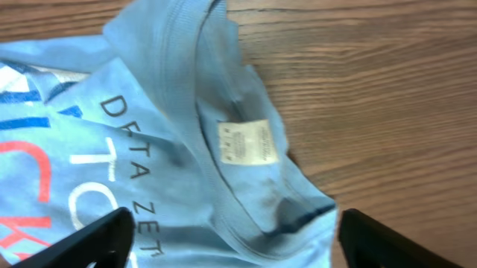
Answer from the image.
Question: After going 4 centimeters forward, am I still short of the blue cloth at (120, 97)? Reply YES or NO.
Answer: YES

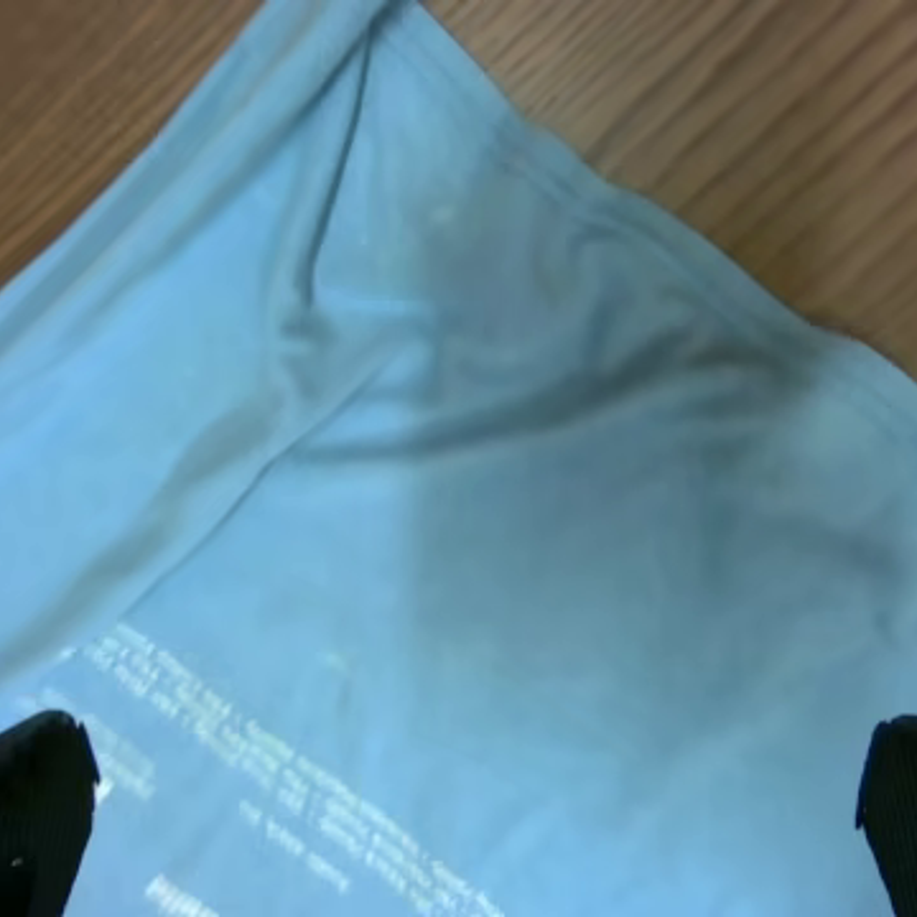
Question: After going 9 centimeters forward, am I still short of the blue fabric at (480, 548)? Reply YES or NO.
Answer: YES

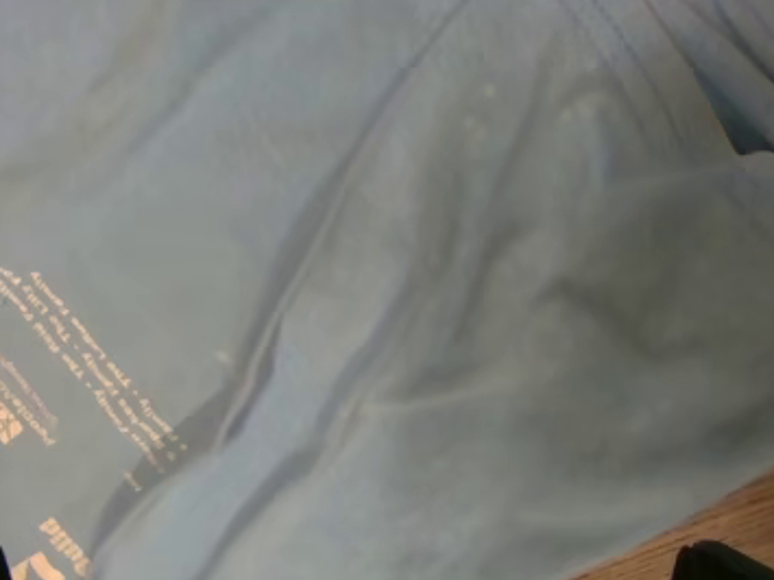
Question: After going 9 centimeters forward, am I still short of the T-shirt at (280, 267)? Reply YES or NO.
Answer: YES

